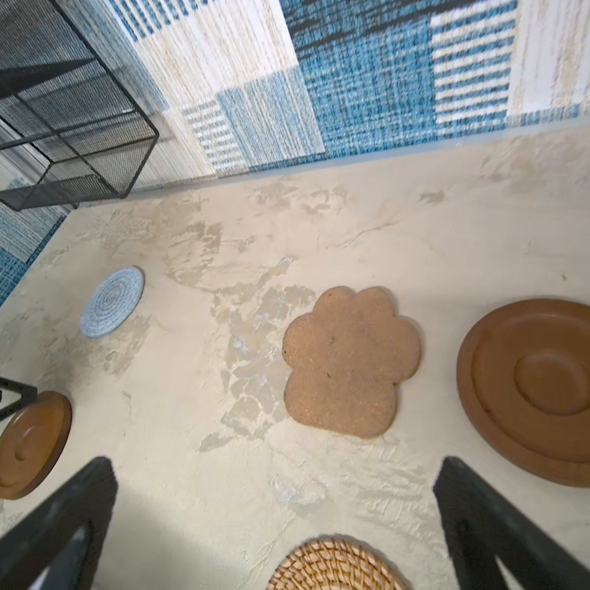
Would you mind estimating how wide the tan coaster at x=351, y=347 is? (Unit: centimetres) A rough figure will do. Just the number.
11

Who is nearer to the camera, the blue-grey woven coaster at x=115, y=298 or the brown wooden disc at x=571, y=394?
brown wooden disc

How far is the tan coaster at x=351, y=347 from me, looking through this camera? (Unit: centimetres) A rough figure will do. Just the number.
28

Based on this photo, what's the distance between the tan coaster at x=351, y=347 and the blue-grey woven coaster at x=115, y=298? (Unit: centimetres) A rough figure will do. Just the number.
35

